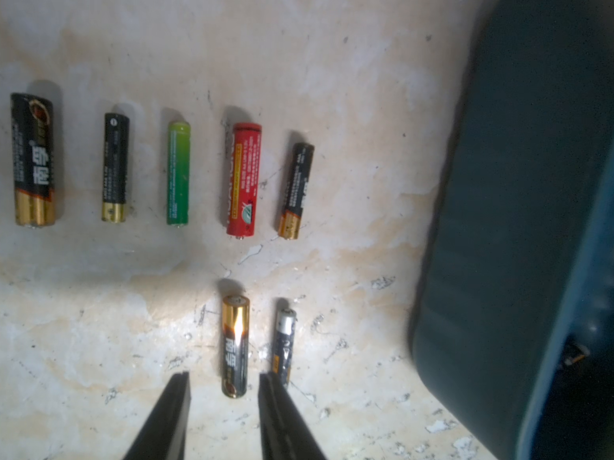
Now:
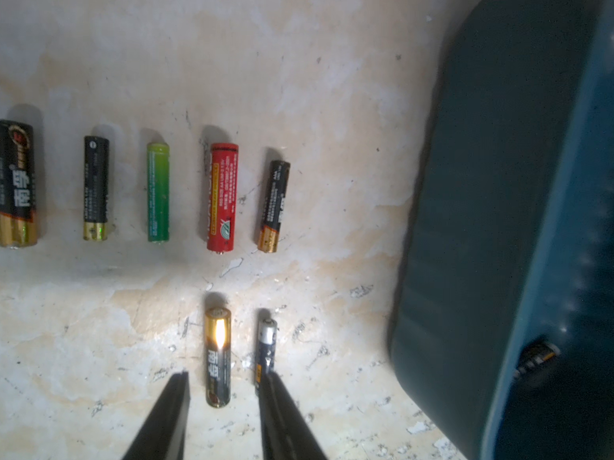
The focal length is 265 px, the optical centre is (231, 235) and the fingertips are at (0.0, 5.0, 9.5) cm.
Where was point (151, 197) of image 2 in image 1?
[171, 178]
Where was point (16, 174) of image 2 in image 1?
[35, 150]
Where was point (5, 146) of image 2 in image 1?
[25, 121]
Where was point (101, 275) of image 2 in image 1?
[118, 259]
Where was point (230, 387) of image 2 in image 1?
[246, 377]
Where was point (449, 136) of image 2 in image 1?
[482, 120]
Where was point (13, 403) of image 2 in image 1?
[27, 387]
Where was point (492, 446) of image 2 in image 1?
[529, 447]
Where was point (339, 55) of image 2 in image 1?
[367, 34]
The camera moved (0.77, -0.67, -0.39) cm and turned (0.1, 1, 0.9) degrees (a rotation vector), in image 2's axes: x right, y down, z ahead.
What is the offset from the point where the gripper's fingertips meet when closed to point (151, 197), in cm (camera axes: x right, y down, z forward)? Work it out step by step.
In image 1: (171, 178)
Lens distortion: small, but non-square pixels can throw off triangulation
Depth by eye ≈ 12.1 cm
Right of the camera = (x - centre x) · depth / focal length = (151 - 231) · 12.1 / 265 = -3.7 cm
Down from the camera = (y - centre y) · depth / focal length = (197 - 235) · 12.1 / 265 = -1.7 cm
Offset = (right, down, depth) - fingertips = (-3.7, -1.7, 12.1) - (0.0, 5.0, 9.5) = (-3.7, -6.7, 2.6) cm
Between the fingers? no
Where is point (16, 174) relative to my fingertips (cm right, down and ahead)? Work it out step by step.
In image 1: (35, 150)
Lens distortion: small
With the camera's turn undone = (35, 150) rotated by (-0.1, -1, -0.9) degrees = (27, 153)
Parallax in y = 153 - 174 = -21 px
Pixels from centre = 153 - 235 = -82 px
Depth = (focal length · move down - pixels from centre · move ahead) / parallax = (265 · (-0.67) - (-82) · (-0.39)) / (-21) = (-177.55 - 31.98) / (-21) = -209.53 / (-21) = 10.0 cm
Right of the camera = (x - centre x) · depth / focal length = (16 - 231) · 10.0 / 265 = -8.1 cm
Down from the camera = (y - centre y) · depth / focal length = (174 - 235) · 10.0 / 265 = -2.3 cm
Offset = (right, down, depth) - fingertips = (-8.1, -2.3, 10.0) - (0.0, 5.0, 9.5) = (-8.1, -7.3, 0.5) cm
Between the fingers? no
